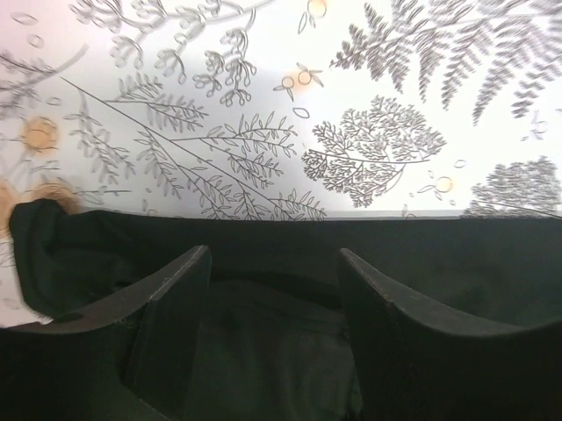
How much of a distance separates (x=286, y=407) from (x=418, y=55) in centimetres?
20.8

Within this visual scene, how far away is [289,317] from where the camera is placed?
19.1cm

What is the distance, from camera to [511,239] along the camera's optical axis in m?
0.183

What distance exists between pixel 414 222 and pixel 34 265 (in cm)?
19.2

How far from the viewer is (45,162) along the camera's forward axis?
191 millimetres

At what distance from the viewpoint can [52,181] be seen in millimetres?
193

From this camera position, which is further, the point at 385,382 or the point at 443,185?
the point at 443,185

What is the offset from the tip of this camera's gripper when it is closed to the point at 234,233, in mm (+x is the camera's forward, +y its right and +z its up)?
(47, -21, 7)

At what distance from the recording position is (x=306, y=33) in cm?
17.3

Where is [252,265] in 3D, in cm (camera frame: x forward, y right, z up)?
(19.7, -1.2, -2.9)

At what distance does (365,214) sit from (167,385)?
0.136 metres

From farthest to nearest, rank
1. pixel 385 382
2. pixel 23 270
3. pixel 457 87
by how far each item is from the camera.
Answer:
pixel 457 87 > pixel 23 270 > pixel 385 382

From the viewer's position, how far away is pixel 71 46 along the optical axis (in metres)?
0.177

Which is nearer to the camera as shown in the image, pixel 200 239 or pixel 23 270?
pixel 23 270

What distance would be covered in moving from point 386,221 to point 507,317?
0.283ft

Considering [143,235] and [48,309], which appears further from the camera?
[143,235]

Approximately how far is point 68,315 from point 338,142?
14.8cm

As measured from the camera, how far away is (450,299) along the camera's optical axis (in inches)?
7.47

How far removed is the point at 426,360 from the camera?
62mm

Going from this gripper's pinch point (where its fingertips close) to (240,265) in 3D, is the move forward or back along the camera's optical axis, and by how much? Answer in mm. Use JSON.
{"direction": "forward", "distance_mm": 47}

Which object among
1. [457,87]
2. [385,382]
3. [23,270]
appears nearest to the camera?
[385,382]

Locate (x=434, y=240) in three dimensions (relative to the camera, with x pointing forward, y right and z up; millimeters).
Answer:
(187, 87, -15)

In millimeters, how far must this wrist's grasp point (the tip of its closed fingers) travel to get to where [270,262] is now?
49

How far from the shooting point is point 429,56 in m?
0.174

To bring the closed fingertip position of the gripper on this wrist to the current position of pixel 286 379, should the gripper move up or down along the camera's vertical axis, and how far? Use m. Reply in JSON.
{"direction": "down", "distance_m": 0.079}

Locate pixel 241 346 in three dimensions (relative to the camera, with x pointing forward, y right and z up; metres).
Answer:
(0.197, -0.019, -0.076)

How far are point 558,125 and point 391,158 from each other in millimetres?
89
